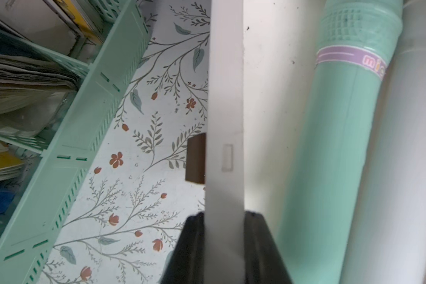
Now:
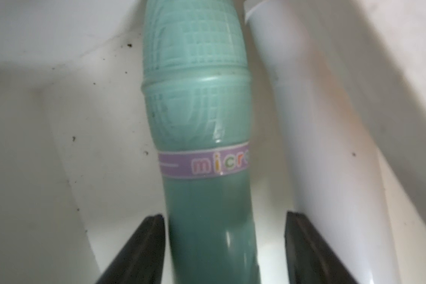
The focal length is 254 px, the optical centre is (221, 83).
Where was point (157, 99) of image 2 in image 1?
moved
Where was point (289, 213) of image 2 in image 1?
moved
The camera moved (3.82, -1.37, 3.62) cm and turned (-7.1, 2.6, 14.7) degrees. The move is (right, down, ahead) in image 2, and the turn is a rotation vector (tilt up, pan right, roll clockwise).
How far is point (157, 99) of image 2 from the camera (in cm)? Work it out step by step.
Same point in image 1: it moved, so can't triangulate
Depth ≈ 9.0 cm
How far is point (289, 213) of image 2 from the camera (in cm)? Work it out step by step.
Same point in image 1: it moved, so can't triangulate
Depth ≈ 9.4 cm
